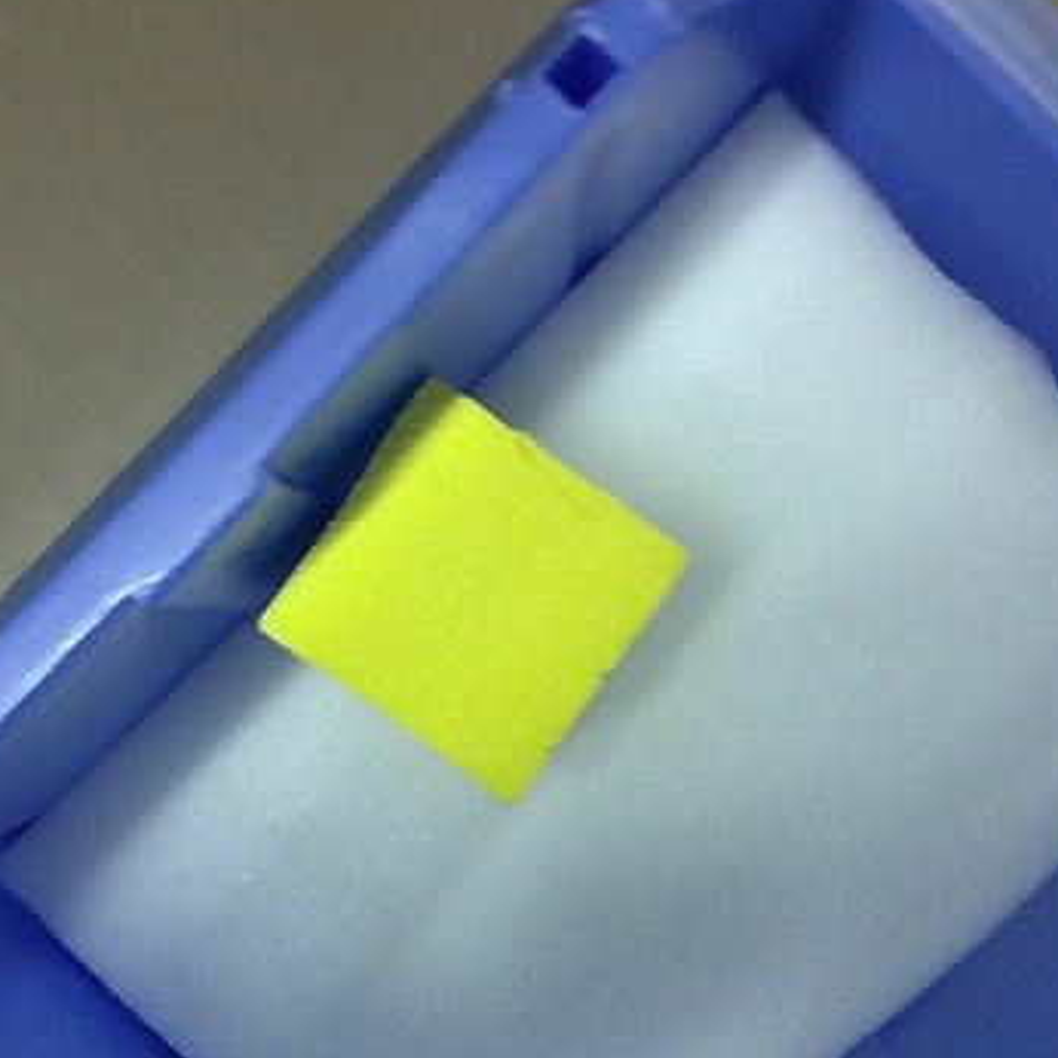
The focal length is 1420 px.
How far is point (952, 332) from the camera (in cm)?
31.1
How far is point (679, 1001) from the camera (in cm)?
32.2
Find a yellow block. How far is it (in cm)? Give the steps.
Location: (479, 584)
Opposite edges: (348, 501), (603, 678)
Span in the image = √((603 - 348)² + (678 - 501)²) = 310 px
Real span ≈ 5.5 cm
Distance = focal length × real span / span in the image = 1420 × 5.5 / 310 = 25.2 cm
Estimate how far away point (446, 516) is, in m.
0.252
